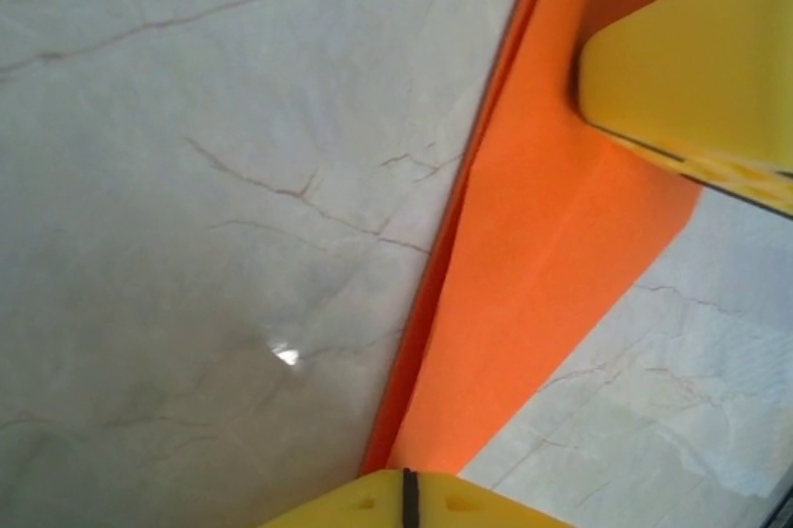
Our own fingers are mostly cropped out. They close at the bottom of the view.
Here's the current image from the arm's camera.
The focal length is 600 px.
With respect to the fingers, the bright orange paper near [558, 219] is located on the right.
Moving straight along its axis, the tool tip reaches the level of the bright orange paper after four centimetres.
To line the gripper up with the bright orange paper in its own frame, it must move three centimetres up.
